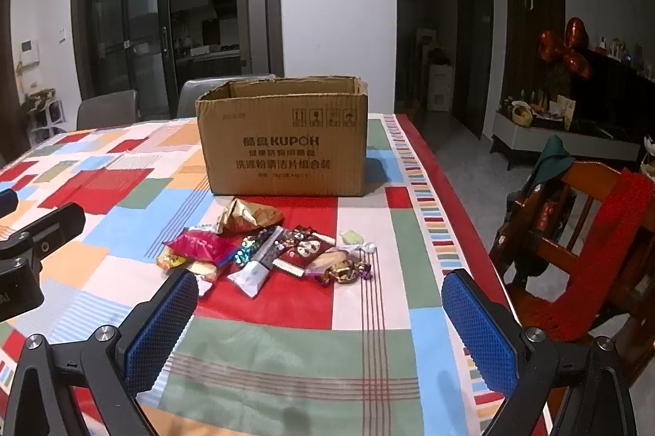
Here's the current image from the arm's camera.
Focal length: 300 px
Q: Could you tell me whether the brown cardboard box at (285, 135) would fit into a gap 9 cm wide? Return JSON.
A: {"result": false}
Q: Find the depth of the brown cardboard box at (285, 135). I need it in cm. Return JSON.
A: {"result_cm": 38.8}
